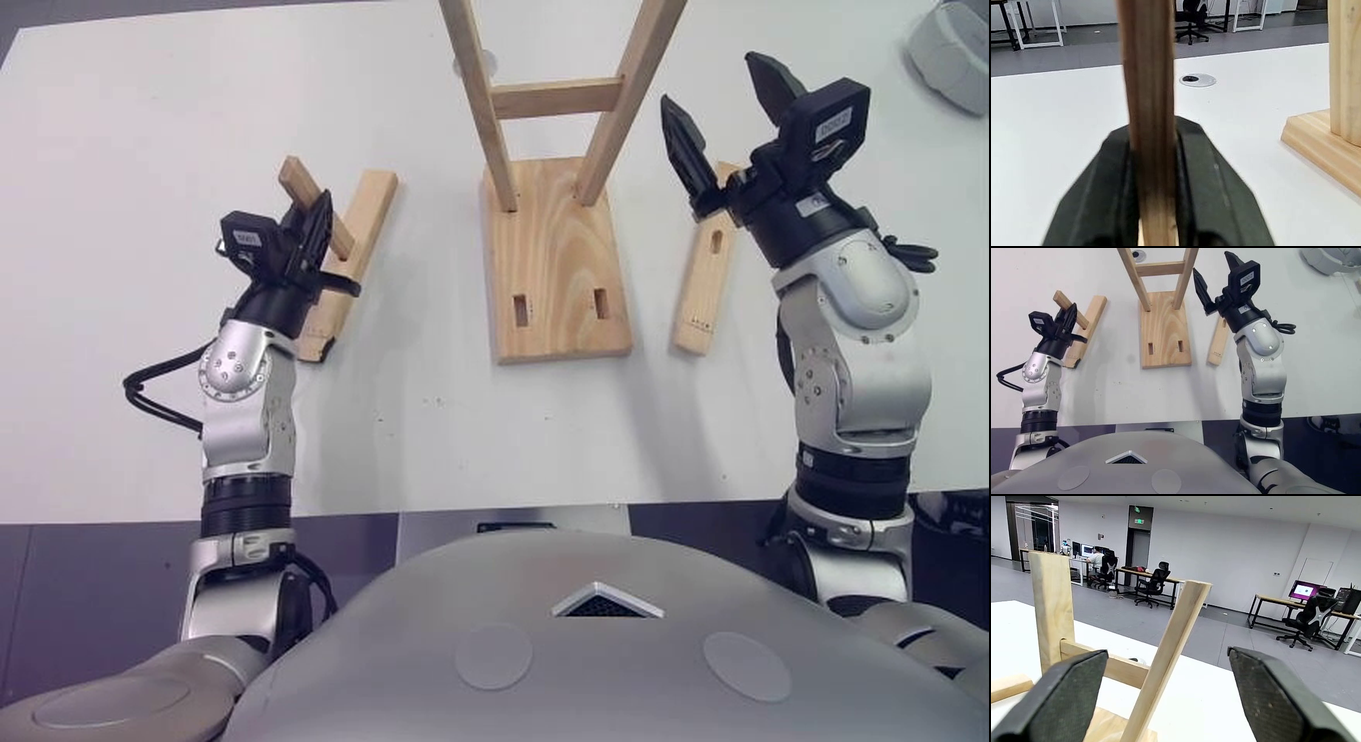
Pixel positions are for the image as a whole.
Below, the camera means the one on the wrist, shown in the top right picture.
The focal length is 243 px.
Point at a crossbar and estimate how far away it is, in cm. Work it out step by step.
Position in the image: (1149, 121)
Opposite edges: (1129, 134), (1175, 129)
Size in pixels = sqrt((1175 - 1129)^2 + (134 - 129)^2) = 46 px
Actual size ≈ 1.3 cm
Distance = focal length * actual size / size in pixels = 243 * 1.3 / 46 = 6.9 cm
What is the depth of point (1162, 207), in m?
0.076
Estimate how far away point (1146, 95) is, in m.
0.063
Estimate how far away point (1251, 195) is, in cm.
6.1
